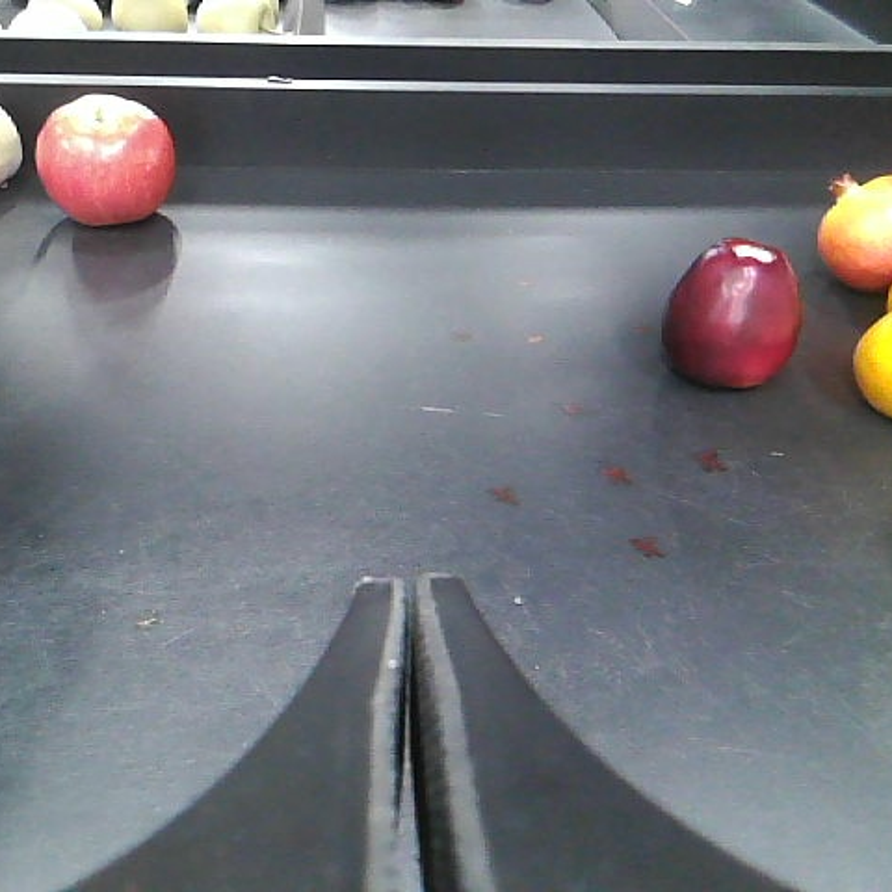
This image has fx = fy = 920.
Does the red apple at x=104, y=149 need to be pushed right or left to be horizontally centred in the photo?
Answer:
right
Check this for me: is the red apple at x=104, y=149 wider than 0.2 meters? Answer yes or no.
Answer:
No.
